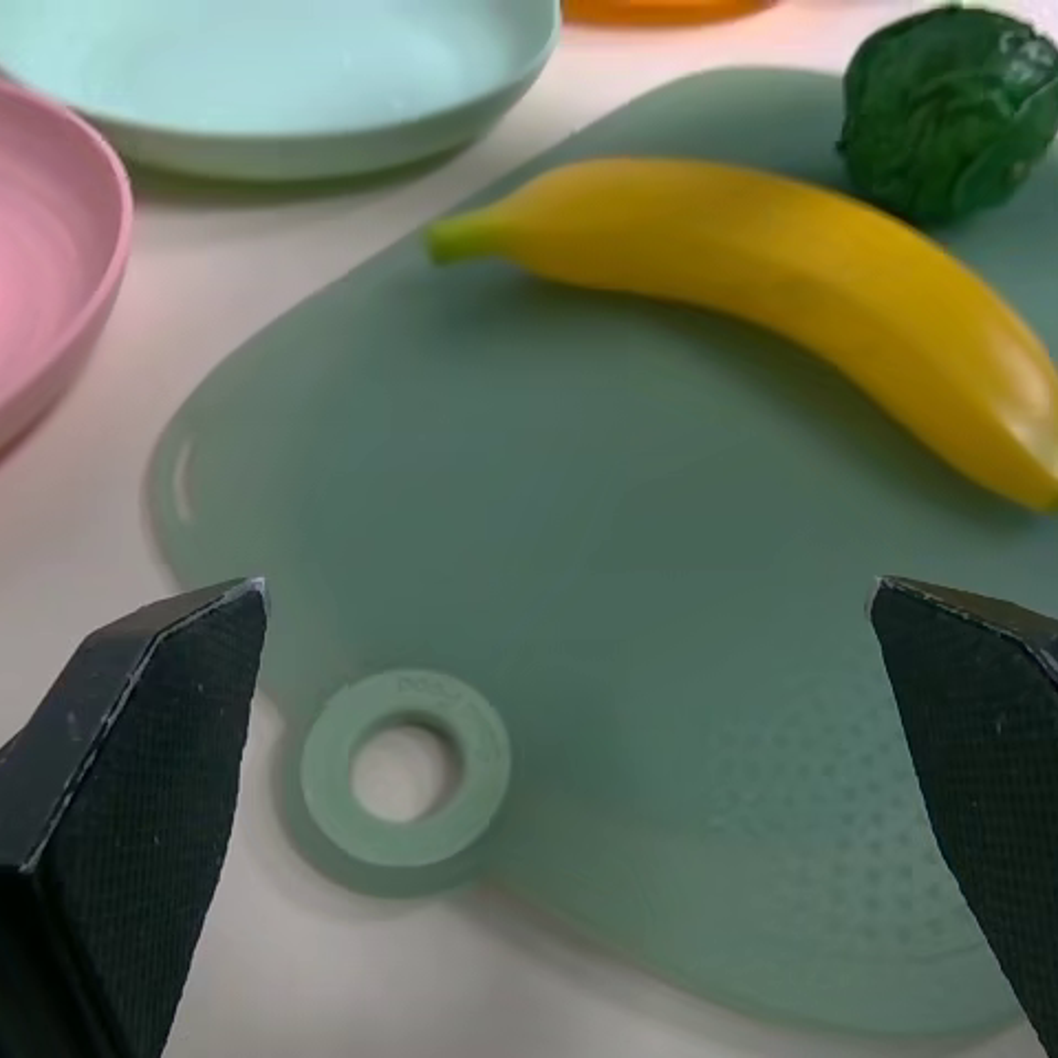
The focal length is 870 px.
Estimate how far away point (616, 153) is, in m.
0.281
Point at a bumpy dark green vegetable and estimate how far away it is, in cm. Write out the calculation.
Location: (955, 104)
Endpoints: (849, 63), (1040, 158)
Span in the image = √((1040 − 849)² + (158 − 63)²) = 213 px
True span ≈ 5.9 cm
Distance = focal length × true span ÷ span in the image = 870 × 5.9 ÷ 213 = 24.1 cm
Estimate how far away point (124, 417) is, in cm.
20.3
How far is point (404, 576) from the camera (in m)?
0.172
